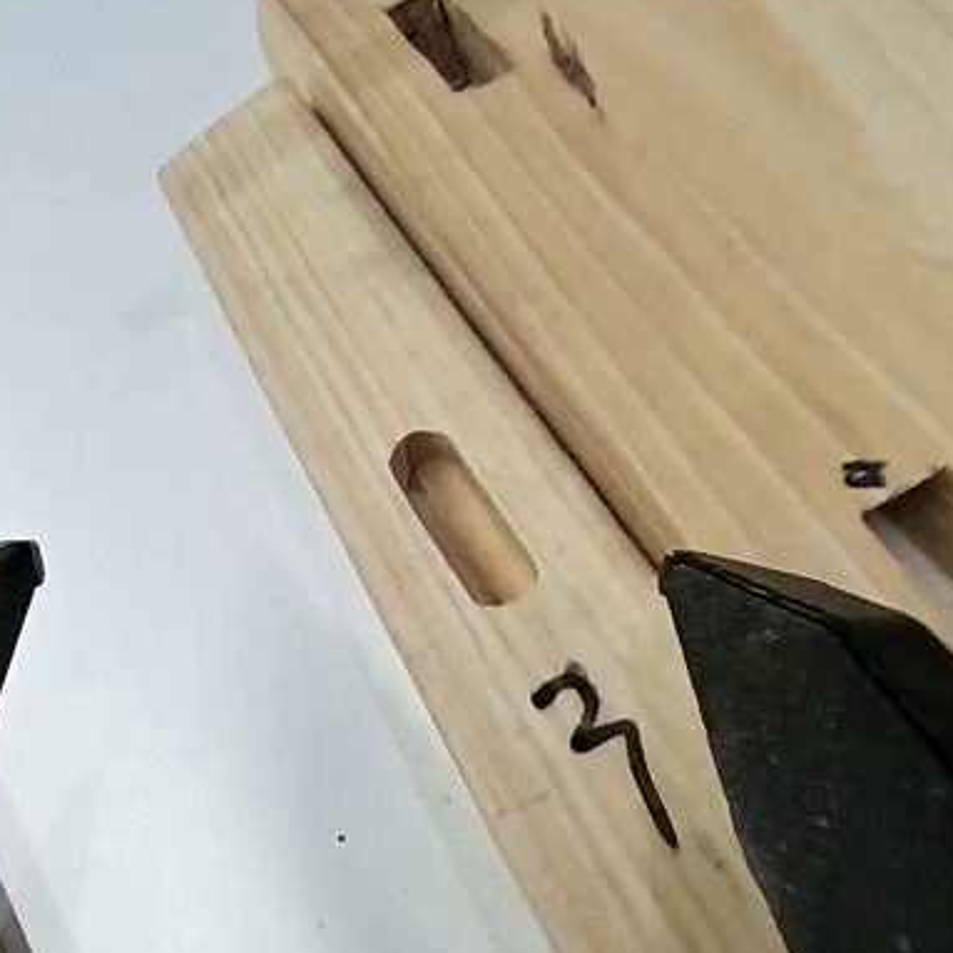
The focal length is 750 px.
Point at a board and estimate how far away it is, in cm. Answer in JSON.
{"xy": [436, 444], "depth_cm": 13.3}
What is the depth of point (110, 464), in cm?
15.8
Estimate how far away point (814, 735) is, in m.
0.07
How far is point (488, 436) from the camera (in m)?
0.13
